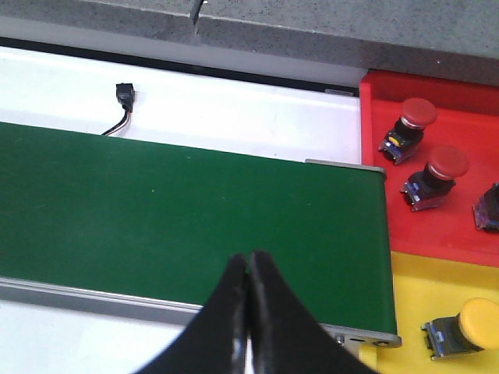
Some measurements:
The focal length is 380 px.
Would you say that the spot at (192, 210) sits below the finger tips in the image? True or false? False.
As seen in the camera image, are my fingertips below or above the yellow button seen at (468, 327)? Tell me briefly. The fingertips appear above the yellow button seen at (468, 327) in the camera image.
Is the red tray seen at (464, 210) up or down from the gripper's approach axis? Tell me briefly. You'd move down.
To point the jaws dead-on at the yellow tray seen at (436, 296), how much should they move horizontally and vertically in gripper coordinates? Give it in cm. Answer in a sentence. It's 17.7 cm to the right and 16.6 cm down in the gripper's frame.
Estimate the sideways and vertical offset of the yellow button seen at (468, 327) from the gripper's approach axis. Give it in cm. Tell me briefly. Go 16.0 cm to the right and 13.3 cm down.
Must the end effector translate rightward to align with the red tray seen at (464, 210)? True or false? true
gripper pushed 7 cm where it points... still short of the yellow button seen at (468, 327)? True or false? true
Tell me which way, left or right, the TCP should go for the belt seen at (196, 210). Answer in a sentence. Relative to my fingers, the belt seen at (196, 210) is on my left.
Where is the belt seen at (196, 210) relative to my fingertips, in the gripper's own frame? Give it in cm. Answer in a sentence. It's 4.9 cm to the left, 7.5 cm down and 20.8 cm forward.
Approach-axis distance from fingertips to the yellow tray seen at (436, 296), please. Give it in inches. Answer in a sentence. Only counting the approach direction, the yellow tray seen at (436, 296) is forward of the fingertip plane by 8.3 in.
